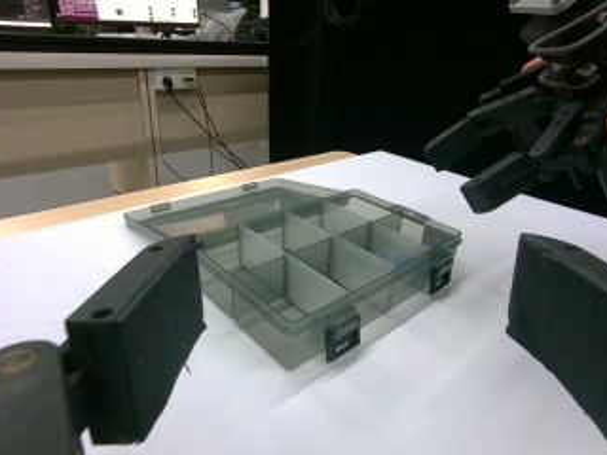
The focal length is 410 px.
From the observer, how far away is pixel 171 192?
568mm

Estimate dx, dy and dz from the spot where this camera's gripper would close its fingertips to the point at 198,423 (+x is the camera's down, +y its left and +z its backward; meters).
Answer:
(0.097, 0.071, -0.108)

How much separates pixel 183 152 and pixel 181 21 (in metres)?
0.49

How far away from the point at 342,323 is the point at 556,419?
0.439 ft

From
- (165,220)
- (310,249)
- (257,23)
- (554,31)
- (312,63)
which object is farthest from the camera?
(257,23)

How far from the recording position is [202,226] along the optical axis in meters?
0.43

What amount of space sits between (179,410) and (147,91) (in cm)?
107.1

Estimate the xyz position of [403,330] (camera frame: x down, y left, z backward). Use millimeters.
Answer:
(75, -72, -294)

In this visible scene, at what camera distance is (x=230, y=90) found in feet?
4.08

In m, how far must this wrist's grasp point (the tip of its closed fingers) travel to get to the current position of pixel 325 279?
0.17

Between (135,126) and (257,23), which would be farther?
(257,23)

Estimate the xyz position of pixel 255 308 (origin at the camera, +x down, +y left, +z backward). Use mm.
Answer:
(49, 29, -253)

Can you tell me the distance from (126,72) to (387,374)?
1104 mm

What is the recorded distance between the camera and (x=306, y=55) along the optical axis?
104.8 cm

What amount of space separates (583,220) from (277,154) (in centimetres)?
88.0

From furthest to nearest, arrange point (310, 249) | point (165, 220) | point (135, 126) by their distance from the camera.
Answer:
point (135, 126) > point (165, 220) > point (310, 249)

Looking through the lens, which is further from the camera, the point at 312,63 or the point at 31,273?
the point at 312,63

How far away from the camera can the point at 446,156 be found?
314 millimetres

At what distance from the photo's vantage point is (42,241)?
393 mm

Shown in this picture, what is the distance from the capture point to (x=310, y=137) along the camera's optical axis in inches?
43.29

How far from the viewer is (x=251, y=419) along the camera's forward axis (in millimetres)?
224

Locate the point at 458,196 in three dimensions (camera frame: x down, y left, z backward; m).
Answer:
(-0.043, -0.213, -0.558)

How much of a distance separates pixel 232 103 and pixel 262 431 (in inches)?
46.03

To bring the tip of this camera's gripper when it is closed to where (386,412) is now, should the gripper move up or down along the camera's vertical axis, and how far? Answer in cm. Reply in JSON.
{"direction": "down", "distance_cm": 9.7}

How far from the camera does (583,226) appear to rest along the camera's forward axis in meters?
0.48

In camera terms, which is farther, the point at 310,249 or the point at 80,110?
the point at 80,110

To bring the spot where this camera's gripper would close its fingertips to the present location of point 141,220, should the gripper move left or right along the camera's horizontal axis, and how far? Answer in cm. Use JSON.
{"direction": "left", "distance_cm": 17.7}
